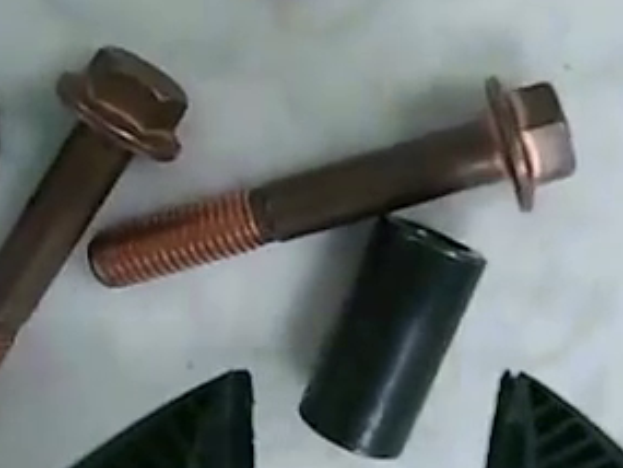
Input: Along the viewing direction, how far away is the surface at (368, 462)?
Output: about 164 mm
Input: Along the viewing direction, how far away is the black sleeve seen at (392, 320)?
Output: about 142 mm
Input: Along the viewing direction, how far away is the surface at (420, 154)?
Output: about 142 mm
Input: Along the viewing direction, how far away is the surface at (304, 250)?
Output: about 157 mm
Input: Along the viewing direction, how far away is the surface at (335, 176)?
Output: about 145 mm
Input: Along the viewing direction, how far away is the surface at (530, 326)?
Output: about 157 mm
